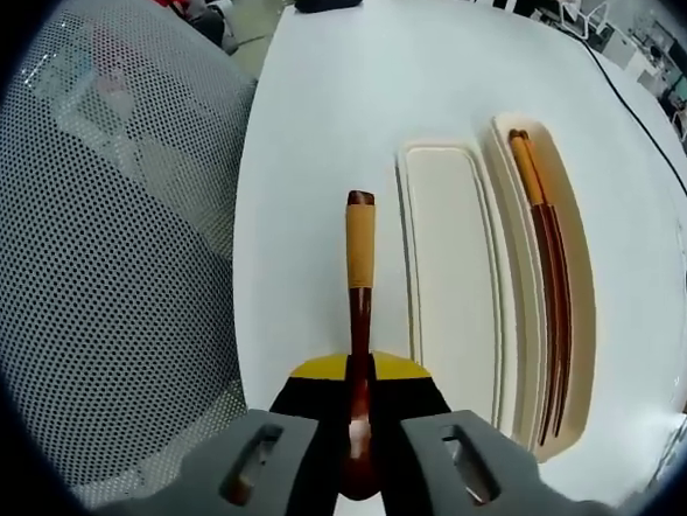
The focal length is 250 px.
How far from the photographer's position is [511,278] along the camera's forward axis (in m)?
0.122

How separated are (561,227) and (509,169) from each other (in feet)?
0.188

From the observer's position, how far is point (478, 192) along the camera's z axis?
0.444ft

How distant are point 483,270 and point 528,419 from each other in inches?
4.19

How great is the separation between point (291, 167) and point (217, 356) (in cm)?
14.1

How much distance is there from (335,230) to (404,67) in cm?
16.6

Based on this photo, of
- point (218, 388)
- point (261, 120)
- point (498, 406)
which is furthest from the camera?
point (261, 120)

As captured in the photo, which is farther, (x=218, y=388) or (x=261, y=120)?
(x=261, y=120)

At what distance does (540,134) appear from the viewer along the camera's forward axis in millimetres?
120

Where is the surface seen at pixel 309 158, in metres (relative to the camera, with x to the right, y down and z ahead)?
(-0.023, -0.067, 0.157)

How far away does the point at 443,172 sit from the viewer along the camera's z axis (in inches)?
5.59

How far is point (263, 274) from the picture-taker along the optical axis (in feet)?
0.474

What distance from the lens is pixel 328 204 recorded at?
0.148m

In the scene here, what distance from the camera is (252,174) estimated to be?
0.160m

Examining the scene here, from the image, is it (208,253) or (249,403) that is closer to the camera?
(249,403)

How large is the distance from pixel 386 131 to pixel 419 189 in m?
0.051

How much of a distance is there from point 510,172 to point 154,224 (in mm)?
218

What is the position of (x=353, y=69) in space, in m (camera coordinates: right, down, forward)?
(0.007, -0.167, 0.172)

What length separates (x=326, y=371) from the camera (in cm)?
9.0

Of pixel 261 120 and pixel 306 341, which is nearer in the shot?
pixel 306 341

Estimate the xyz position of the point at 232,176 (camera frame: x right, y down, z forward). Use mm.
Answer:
(-90, -64, 177)

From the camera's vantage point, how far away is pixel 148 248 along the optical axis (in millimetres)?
113

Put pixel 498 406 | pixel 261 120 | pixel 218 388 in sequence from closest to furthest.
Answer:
pixel 498 406, pixel 218 388, pixel 261 120
